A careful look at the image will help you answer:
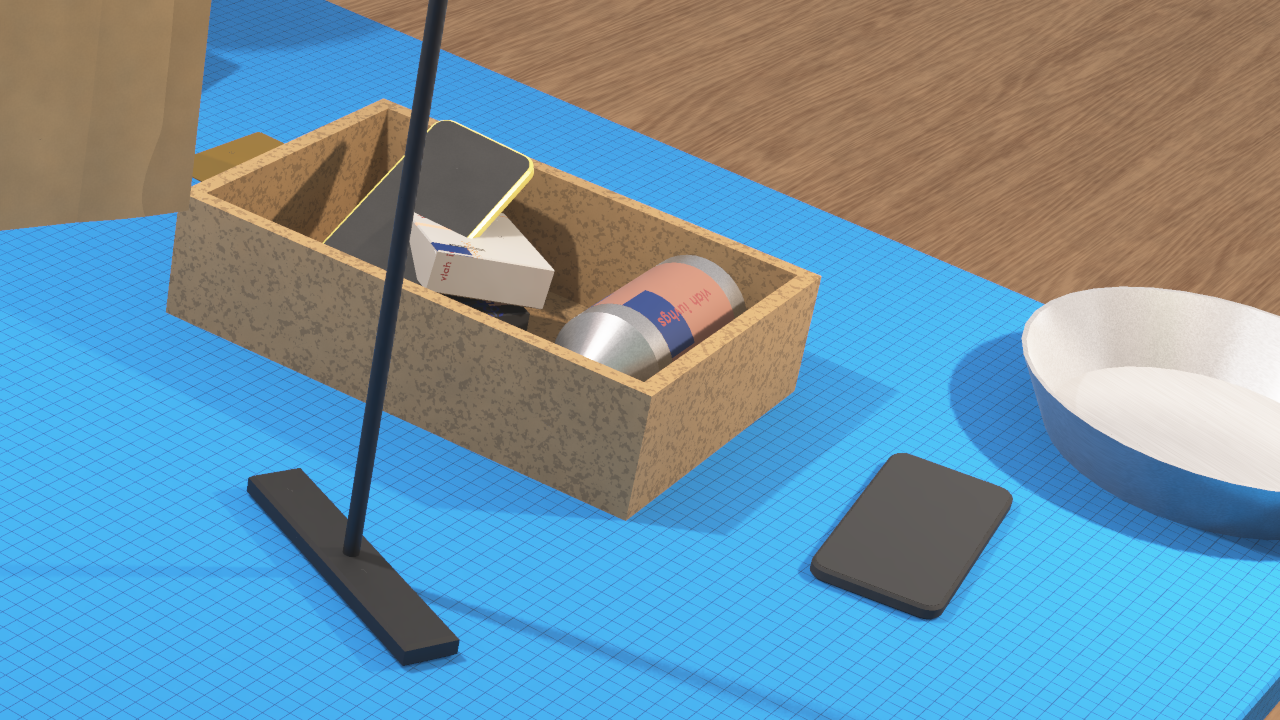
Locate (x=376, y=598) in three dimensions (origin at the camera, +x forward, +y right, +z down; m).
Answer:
(1.353, -0.125, 0.113)

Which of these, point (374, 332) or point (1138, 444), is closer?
point (374, 332)

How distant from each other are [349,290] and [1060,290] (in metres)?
1.98

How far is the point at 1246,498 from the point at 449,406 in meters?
0.44

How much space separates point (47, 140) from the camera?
3.814 ft

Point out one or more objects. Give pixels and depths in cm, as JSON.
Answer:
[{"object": "phone", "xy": [912, 535], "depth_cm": 150.5}]

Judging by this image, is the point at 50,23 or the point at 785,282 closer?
the point at 50,23

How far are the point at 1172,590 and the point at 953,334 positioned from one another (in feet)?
0.92

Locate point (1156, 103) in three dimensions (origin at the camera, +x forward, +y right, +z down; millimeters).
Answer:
(3999, 725, -360)

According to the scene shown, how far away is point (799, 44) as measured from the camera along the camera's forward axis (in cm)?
394.9

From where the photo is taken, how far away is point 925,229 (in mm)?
3473

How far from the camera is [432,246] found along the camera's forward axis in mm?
1564

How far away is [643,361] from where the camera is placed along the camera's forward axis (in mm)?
1522

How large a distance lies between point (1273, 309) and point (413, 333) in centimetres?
213.6

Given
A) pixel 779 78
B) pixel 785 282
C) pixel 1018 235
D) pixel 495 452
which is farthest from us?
pixel 779 78

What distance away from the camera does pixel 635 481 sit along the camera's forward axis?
1.47 metres

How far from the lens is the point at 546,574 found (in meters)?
1.42

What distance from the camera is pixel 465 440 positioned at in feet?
4.97
